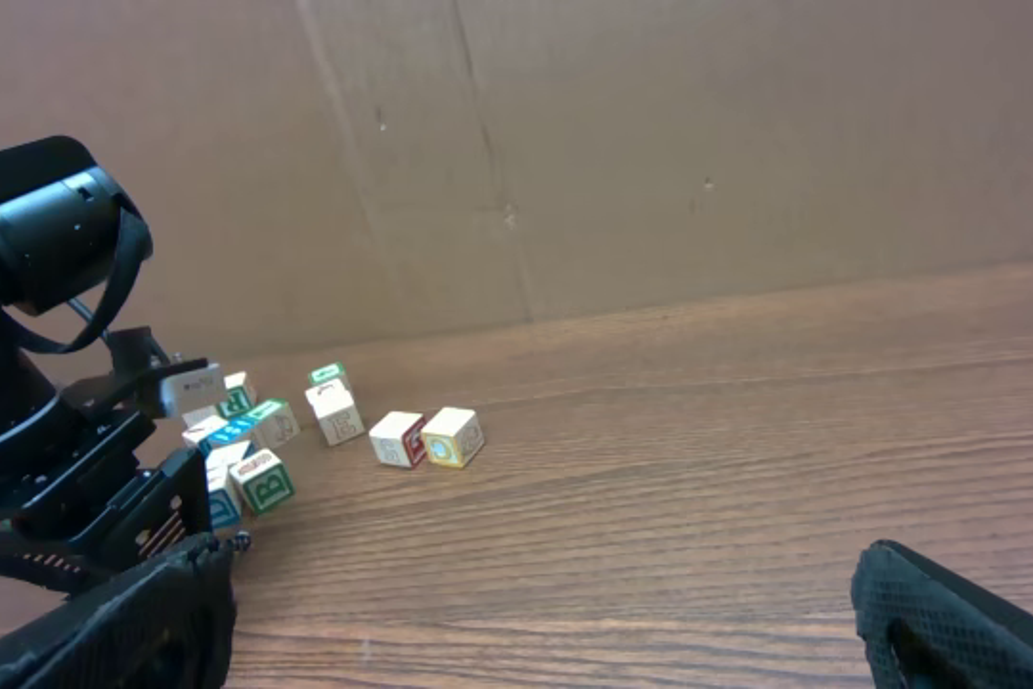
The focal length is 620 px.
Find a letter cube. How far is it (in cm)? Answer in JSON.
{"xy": [452, 433], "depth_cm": 43.2}
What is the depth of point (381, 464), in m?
0.466
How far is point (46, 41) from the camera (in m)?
0.623
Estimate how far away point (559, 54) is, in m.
0.536
